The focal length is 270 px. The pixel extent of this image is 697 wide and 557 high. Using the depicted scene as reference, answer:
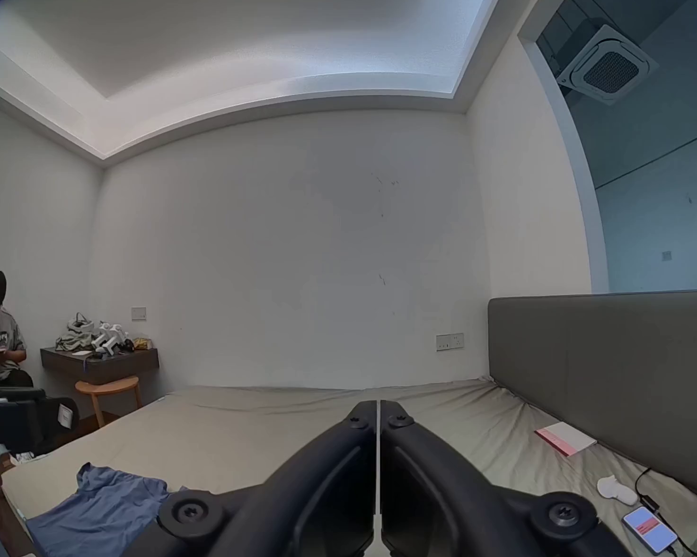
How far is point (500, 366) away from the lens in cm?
126.6

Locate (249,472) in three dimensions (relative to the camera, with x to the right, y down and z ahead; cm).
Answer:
(-33.4, 60.7, 67.5)

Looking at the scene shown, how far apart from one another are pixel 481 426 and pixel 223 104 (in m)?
2.54

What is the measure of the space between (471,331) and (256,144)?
1902 millimetres

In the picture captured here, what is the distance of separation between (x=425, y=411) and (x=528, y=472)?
1.989ft

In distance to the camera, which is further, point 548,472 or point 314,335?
point 314,335

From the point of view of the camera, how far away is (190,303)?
63.30 inches

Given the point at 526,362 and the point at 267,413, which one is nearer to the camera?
the point at 526,362

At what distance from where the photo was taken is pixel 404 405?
1188 millimetres

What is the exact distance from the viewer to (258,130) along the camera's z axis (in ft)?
5.59

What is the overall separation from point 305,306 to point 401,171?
1036 mm

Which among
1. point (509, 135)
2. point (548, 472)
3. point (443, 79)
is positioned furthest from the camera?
point (443, 79)

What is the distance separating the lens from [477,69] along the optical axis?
1175 mm

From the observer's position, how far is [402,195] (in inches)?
62.84

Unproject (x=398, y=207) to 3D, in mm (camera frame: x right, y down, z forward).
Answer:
(301, -436, 1590)

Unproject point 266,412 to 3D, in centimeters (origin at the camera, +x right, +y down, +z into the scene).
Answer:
(-41.6, 64.7, 118.1)

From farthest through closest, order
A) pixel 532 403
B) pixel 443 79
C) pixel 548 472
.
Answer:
pixel 443 79, pixel 532 403, pixel 548 472

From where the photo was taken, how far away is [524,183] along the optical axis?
3.503 feet

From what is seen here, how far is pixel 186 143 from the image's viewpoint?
173.6cm

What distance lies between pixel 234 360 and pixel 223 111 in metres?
1.71

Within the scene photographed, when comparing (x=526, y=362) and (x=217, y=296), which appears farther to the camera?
(x=217, y=296)

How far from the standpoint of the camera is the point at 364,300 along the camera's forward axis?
5.081ft

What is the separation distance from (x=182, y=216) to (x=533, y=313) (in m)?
2.19
